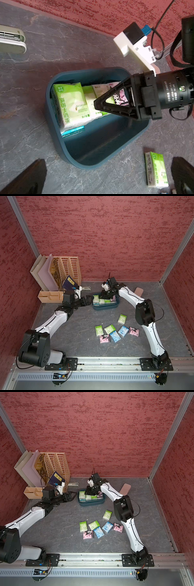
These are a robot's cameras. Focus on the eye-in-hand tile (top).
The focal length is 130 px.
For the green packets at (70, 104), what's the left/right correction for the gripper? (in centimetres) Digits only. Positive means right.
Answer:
-6.6
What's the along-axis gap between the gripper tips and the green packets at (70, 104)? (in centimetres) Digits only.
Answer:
13.0
